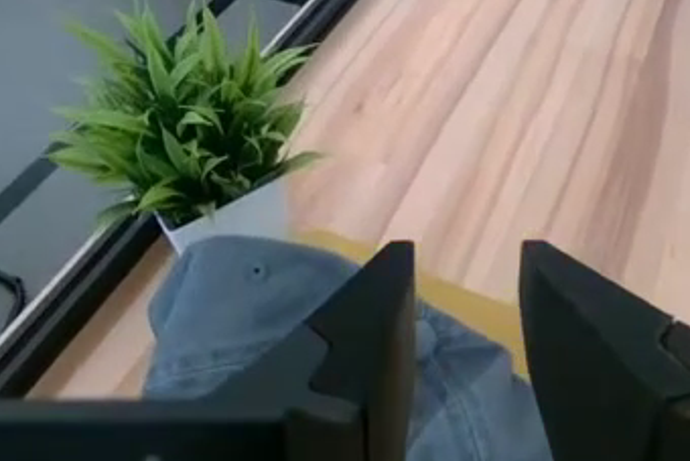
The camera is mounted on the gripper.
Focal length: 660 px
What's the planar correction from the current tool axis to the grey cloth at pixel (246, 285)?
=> 0.073m to the left / 0.075m down
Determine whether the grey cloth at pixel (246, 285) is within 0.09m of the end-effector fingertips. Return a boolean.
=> false
